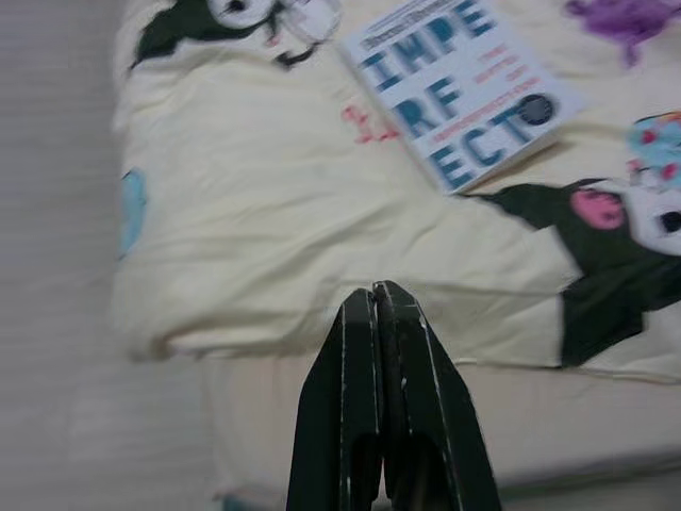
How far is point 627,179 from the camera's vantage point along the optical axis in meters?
0.387

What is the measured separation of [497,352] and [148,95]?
39.6cm

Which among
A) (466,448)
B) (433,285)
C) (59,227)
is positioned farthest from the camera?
(59,227)

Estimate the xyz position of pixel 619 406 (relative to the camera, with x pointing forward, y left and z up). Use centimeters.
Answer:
(34.7, -21.4, -11.9)

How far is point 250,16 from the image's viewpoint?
0.419 metres

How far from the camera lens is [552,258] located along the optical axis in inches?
13.01

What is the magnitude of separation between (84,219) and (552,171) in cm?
83.9

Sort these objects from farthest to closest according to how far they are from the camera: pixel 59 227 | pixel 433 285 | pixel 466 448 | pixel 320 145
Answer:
pixel 59 227, pixel 320 145, pixel 433 285, pixel 466 448

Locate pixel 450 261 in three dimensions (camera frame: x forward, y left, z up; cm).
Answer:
(31.7, -7.3, -0.3)

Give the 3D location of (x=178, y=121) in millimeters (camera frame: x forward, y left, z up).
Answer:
(389, 156, 122)

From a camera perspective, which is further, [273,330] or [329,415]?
[273,330]

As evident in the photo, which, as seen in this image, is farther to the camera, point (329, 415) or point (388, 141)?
point (388, 141)

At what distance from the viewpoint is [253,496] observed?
1.103 ft

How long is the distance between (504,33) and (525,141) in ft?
0.405

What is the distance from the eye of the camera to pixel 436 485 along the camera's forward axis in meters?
0.063

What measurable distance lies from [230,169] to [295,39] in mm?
154

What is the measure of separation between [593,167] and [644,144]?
0.058m

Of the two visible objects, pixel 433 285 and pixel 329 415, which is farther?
pixel 433 285

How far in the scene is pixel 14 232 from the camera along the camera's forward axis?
2.734 feet

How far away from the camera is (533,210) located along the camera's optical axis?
13.93 inches

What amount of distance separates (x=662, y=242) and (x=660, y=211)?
0.028 m

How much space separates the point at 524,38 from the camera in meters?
0.447

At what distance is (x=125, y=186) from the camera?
0.417 meters
